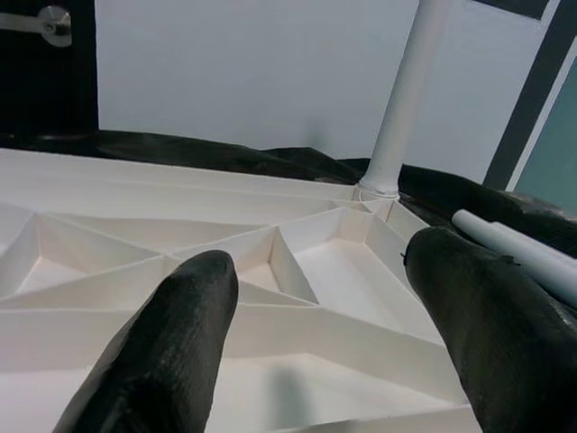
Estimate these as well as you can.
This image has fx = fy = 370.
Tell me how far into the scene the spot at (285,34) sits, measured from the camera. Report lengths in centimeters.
That's 58.3 cm.

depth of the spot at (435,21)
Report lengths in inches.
It's about 12.9 in away.

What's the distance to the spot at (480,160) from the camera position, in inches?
Close to 32.3 in.

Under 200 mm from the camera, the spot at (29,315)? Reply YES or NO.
YES

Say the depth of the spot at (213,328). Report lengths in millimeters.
Maybe 76 mm.

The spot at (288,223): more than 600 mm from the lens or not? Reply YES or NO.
NO

